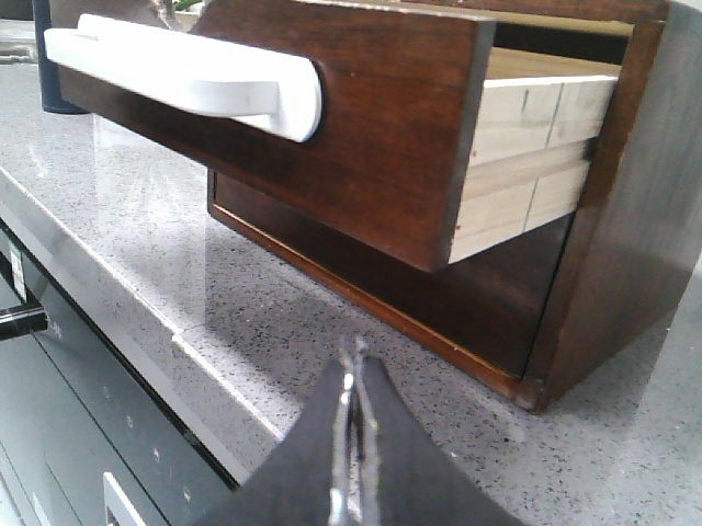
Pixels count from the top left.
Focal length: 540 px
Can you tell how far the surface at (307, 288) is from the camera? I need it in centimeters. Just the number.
39.4
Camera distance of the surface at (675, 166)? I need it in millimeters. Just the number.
294
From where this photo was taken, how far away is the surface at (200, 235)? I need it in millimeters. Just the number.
460
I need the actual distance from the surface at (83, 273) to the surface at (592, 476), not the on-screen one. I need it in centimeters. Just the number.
37.2
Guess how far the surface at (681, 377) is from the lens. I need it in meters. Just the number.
0.350
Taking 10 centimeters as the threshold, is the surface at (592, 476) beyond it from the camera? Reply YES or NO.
YES.
